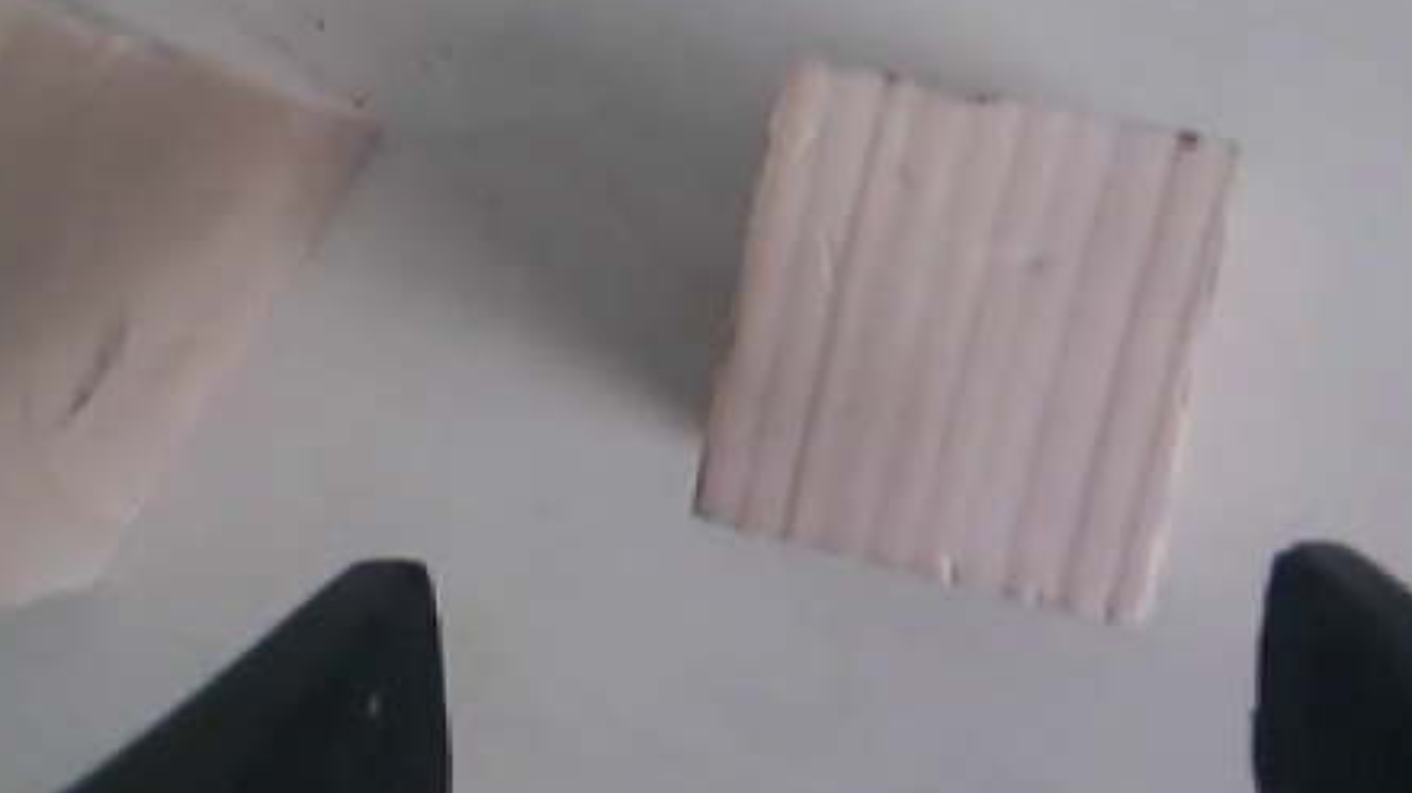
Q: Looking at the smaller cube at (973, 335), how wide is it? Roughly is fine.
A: approx. 5cm
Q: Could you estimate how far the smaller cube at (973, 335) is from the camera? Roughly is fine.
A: approx. 16cm
